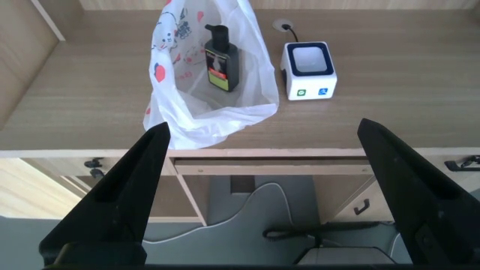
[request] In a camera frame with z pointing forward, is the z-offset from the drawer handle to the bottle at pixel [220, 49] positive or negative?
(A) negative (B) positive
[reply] (A) negative
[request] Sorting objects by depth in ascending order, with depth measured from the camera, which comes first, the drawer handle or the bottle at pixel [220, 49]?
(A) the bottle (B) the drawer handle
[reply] (A) the bottle
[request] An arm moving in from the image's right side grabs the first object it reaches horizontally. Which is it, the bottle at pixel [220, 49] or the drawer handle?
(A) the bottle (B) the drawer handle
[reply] (B) the drawer handle
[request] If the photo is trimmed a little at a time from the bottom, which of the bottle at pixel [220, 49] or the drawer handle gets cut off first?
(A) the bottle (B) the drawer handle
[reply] (B) the drawer handle
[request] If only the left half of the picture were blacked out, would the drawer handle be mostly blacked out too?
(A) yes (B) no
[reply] (B) no
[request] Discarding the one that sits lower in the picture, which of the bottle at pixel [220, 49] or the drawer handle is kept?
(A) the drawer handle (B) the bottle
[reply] (B) the bottle
